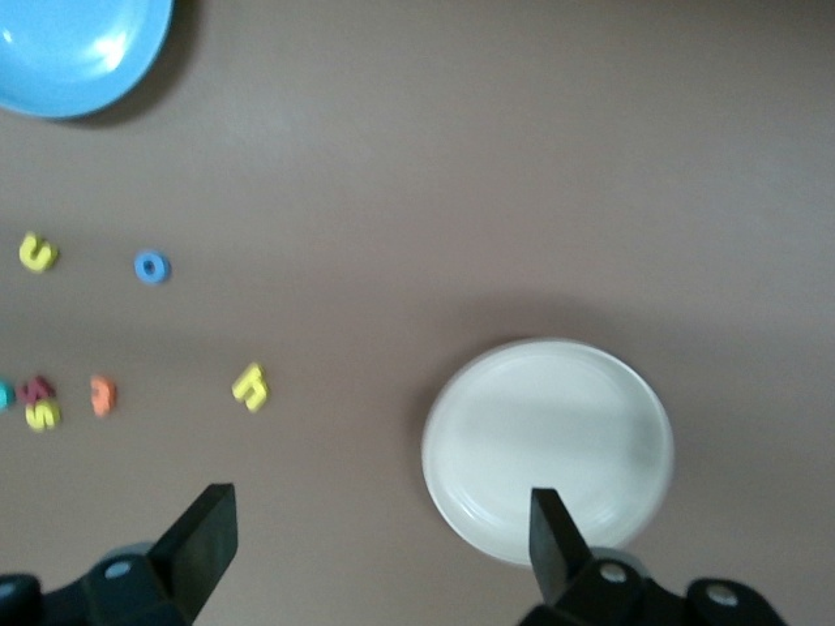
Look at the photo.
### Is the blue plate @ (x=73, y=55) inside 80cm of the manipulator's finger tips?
Yes.

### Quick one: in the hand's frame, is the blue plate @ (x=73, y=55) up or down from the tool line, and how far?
Up: 23.1cm.

